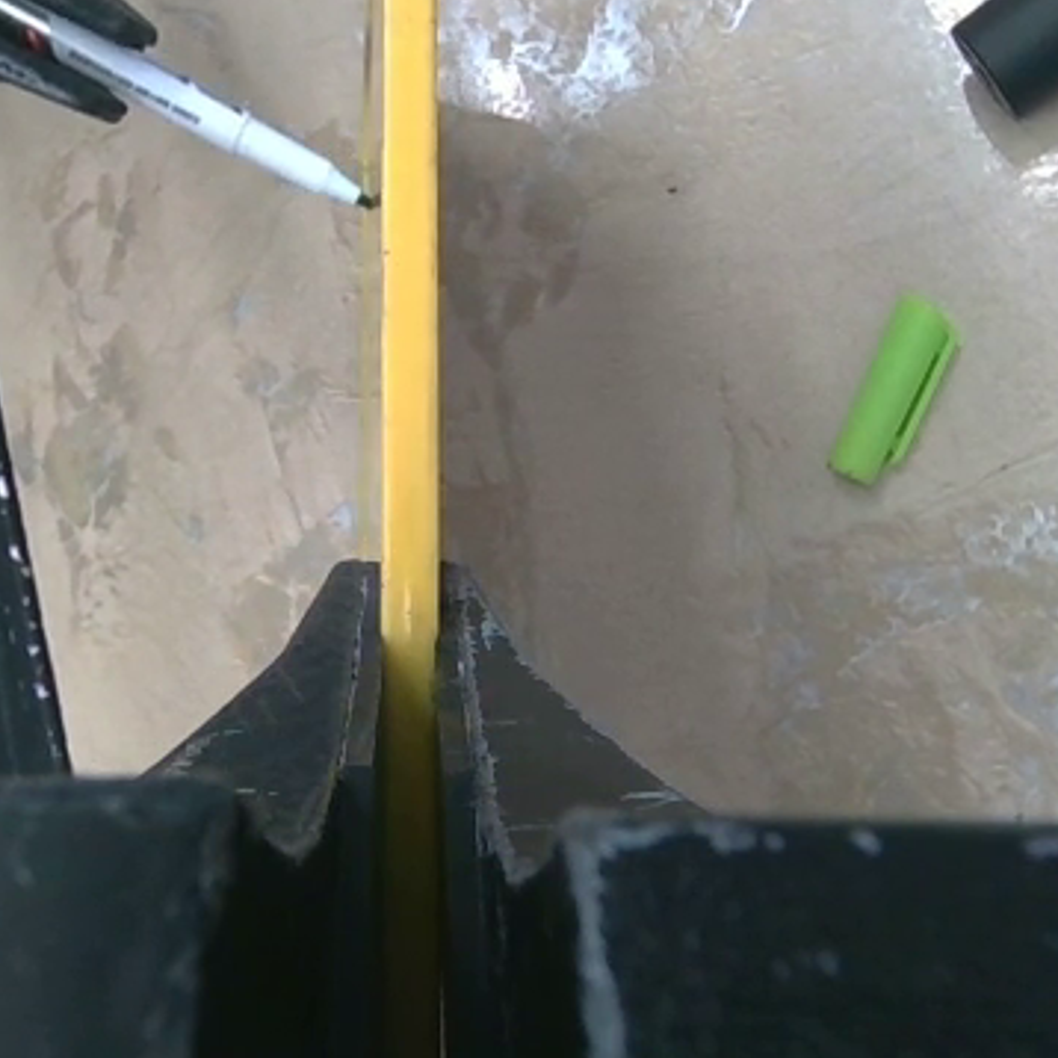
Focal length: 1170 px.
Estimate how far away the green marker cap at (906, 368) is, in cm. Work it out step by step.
True size ≈ 4.1 cm
Opposite edges: (854, 481), (936, 307)
Apparent size = √((936 − 854)² + (481 − 307)²) = 192 px
Depth = focal length × true size ÷ apparent size = 1170 × 4.1 ÷ 192 = 25.0 cm
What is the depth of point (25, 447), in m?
0.398
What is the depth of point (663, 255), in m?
0.291
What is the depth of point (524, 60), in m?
0.317
